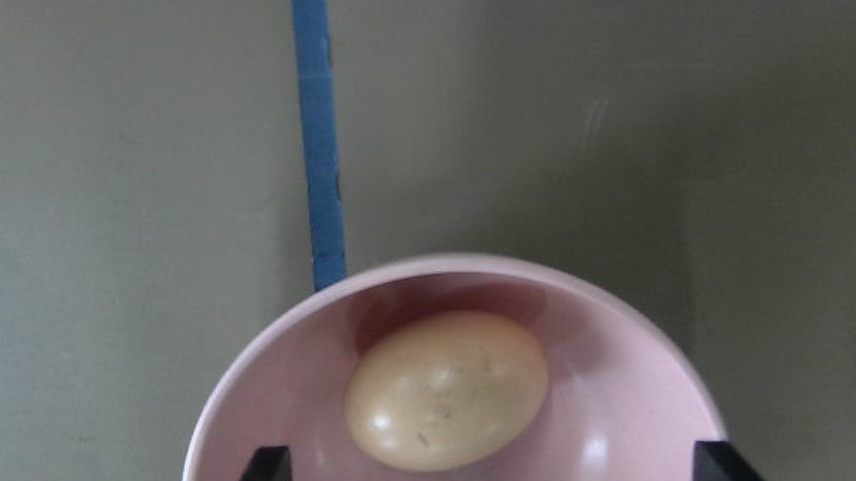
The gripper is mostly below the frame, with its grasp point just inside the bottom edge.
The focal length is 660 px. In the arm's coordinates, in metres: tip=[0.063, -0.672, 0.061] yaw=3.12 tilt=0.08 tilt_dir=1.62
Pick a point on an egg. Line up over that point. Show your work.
Egg: pixel (452, 385)
Where the gripper would land: (479, 417)
Offset right in the picture: about -0.007 m
Offset up in the picture: about 0.010 m
Picture right, in the arm's axes = (cos(yaw), sin(yaw)) = (cos(3.12), sin(3.12)) = (-1.000, 0.022)
Picture up, in the arm's axes = (-sin(yaw), cos(yaw)) = (-0.022, -1.000)
Move = offset right * picture right + offset up * picture up = -0.007 * (-1.000, 0.022) + 0.010 * (-0.022, -1.000) = (0.007, -0.010) m
New position = tip + move = (0.063, -0.672) + (0.007, -0.010) = (0.070, -0.682) m
Length of the move = sqrt(0.007^2 + (-0.010)^2) = 0.012 m
Lined up before the move (within 0.02 m)? 0.012 < 0.02, so yes
